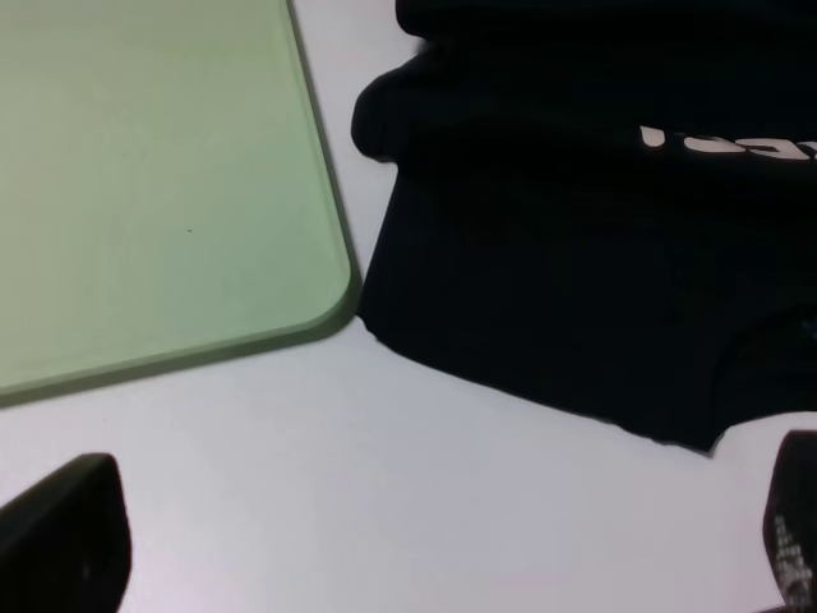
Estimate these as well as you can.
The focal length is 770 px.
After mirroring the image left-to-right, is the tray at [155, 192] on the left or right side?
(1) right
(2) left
1
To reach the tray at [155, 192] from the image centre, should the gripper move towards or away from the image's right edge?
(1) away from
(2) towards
1
